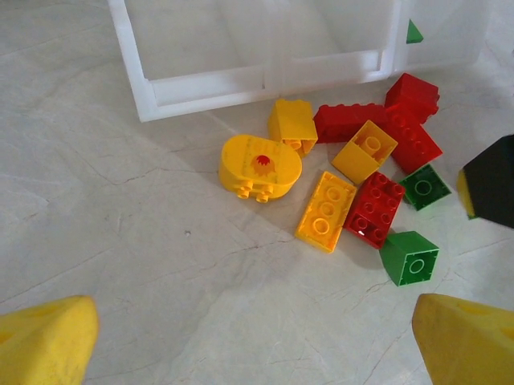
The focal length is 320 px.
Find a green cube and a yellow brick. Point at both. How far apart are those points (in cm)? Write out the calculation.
Green cube: at (407, 254), depth ≈ 23.5 cm
Yellow brick: at (322, 222), depth ≈ 25.5 cm
Offset across the image ≈ 6.4 cm
Depth offset = 25.5 − 23.5 = 2.0 cm
Distance = √(offset across the image² + depth offset²) = √(6.4² + 2.0²) = 6.7 cm
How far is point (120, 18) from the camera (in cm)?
20.9
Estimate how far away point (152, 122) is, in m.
0.272
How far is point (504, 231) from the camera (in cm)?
29.9
